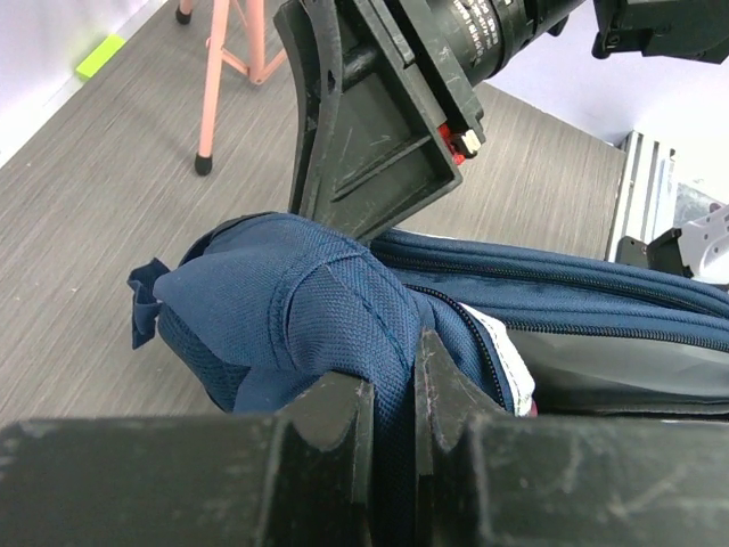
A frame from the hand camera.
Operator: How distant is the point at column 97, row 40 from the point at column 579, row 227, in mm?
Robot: Straight line: 692 millimetres.
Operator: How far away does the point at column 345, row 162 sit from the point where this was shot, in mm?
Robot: The depth is 202 millimetres.
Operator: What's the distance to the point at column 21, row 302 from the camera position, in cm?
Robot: Approximately 51.9 centimetres.
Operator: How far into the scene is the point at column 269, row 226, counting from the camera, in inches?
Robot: 6.0 inches, roughly.
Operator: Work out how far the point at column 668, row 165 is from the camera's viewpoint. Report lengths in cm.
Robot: Estimated at 75.6 centimetres.
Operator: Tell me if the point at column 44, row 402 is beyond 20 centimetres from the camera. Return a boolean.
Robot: true
